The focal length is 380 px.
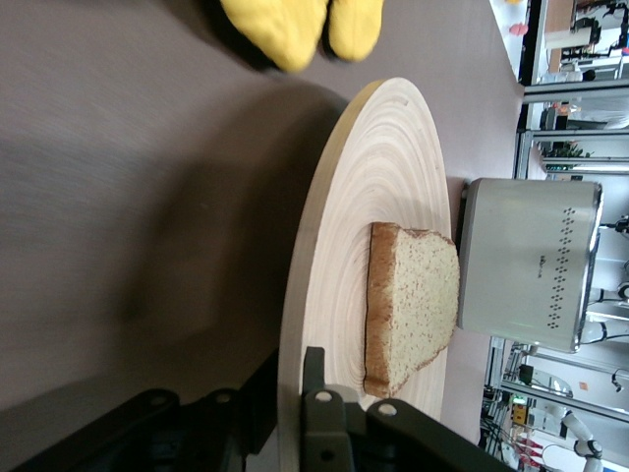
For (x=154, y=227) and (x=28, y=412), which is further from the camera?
(x=154, y=227)

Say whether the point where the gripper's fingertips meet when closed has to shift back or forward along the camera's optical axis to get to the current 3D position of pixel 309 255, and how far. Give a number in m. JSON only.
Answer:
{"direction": "back", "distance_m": 0.033}

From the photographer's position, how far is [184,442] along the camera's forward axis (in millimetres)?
93

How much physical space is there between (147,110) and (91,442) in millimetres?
104

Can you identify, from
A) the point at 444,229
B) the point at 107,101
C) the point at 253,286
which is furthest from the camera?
the point at 444,229

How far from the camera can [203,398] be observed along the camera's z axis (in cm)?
11.9

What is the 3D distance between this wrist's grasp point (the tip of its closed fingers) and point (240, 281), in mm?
54

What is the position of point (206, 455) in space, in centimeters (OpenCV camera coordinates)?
(-2.5, 5.0, 8.7)

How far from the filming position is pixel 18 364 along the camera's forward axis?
108 millimetres

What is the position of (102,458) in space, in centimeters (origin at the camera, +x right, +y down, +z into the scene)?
(-5.2, 5.3, 9.2)

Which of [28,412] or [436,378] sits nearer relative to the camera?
[28,412]

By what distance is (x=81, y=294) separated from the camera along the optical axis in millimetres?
121

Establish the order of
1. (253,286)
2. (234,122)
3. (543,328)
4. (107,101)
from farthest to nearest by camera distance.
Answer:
(543,328) > (253,286) > (234,122) > (107,101)

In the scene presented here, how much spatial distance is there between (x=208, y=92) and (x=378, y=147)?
10.6 centimetres

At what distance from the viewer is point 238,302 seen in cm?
18.3

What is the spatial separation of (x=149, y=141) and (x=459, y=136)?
48.7cm

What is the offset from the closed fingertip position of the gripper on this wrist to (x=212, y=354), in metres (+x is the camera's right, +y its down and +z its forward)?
(-0.037, -0.010, 0.008)

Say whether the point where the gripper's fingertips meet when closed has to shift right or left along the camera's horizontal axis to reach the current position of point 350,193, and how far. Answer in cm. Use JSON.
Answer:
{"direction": "right", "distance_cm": 2.8}

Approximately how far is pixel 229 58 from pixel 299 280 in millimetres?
102

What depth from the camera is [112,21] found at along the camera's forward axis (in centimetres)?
11.9

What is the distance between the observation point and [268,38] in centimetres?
15.2

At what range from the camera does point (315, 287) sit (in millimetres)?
187

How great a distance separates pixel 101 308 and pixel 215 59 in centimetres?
10.6

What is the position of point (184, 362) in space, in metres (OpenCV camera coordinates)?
(-0.056, 0.051, 0.159)

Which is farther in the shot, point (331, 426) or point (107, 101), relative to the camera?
point (107, 101)

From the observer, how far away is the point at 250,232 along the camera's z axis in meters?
0.186

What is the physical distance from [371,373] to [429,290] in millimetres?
79
